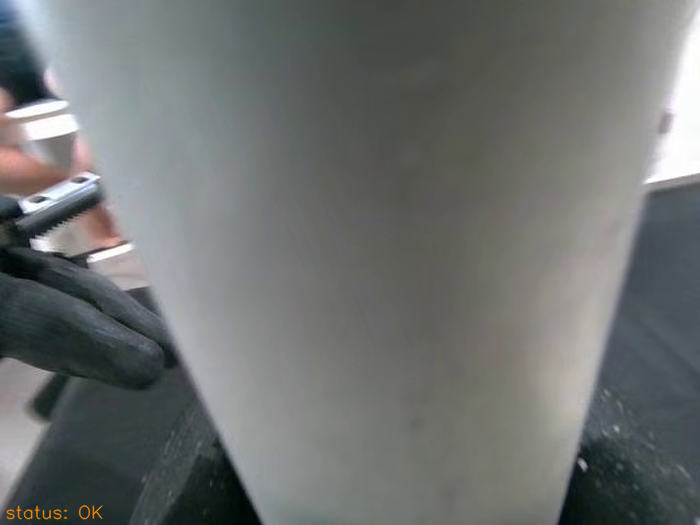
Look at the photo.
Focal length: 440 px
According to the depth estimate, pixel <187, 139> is 5 cm from the camera.
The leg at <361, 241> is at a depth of 5 cm.
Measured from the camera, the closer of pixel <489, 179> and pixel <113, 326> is pixel <489, 179>.
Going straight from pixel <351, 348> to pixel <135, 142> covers 3 cm.
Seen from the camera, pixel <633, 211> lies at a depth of 5 cm.
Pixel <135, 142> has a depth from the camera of 5 cm.
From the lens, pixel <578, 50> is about 4 cm away.
